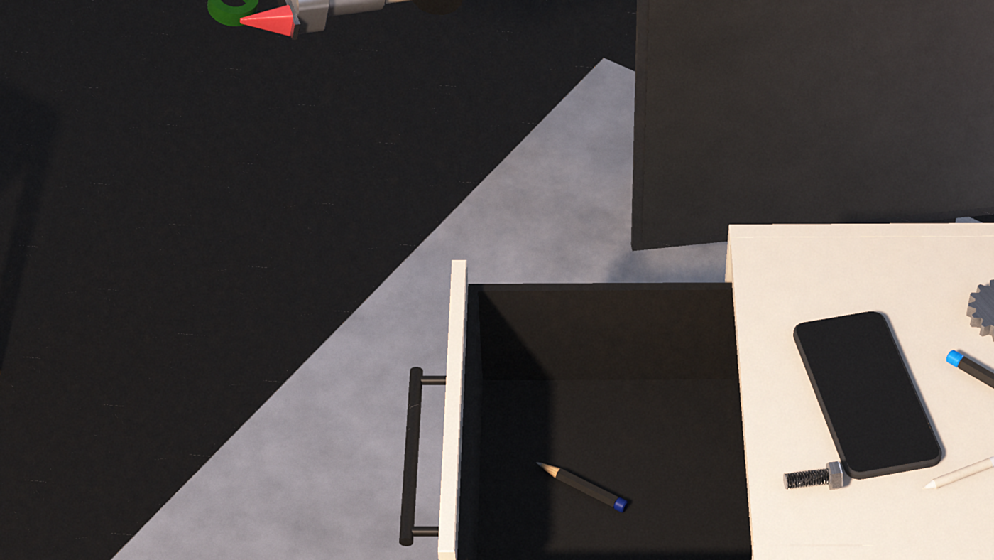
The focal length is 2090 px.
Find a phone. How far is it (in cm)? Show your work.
Position in the image: (866, 395)
Edges: (822, 412), (910, 378)
Apparent size = √((910 - 822)² + (412 - 378)²) = 94 px
True size ≈ 7.3 cm
Depth = focal length × true size / apparent size = 2090 × 7.3 / 94 = 162.3 cm
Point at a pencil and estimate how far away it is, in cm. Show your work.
Position in the image: (586, 487)
Edges: (538, 462), (626, 507)
Apparent size = √((626 - 538)² + (507 - 462)²) = 99 px
True size ≈ 8.4 cm
Depth = focal length × true size / apparent size = 2090 × 8.4 / 99 = 177.3 cm
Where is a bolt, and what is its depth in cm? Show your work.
Position in the image: (816, 477)
Edges: (783, 481), (842, 474)
Apparent size = √((842 - 783)² + (481 - 474)²) = 59 px
True size ≈ 4.2 cm
Depth = focal length × true size / apparent size = 2090 × 4.2 / 59 = 148.8 cm
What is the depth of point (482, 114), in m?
3.18
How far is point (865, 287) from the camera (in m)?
1.63
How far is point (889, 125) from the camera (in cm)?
187.8
